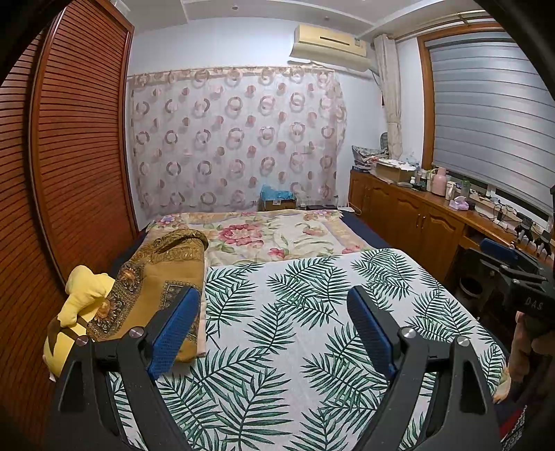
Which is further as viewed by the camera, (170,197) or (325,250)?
(170,197)

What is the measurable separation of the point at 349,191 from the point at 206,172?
1.577m

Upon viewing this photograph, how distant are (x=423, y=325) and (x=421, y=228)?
1.359m

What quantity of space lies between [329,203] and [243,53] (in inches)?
73.28

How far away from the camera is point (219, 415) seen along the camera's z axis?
0.587 ft

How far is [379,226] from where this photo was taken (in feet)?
6.080

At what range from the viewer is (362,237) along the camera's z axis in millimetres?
1225

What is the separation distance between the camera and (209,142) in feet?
6.075

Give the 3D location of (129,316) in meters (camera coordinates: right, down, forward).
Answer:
(-0.221, 0.128, 0.260)

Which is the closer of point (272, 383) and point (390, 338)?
point (390, 338)

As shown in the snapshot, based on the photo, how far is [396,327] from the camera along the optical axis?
7.2 centimetres

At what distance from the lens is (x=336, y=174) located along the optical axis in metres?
2.244

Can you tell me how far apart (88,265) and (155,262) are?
61.5 centimetres

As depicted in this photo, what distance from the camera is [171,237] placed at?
414mm

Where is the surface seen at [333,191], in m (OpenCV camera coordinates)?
(0.673, -0.468, 2.262)

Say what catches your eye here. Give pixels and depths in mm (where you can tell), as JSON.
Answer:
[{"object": "leaf-print sheet", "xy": [312, 312], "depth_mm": 345}, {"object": "window blind", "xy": [492, 115]}]

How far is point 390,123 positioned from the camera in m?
1.807

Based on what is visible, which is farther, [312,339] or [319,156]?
[319,156]
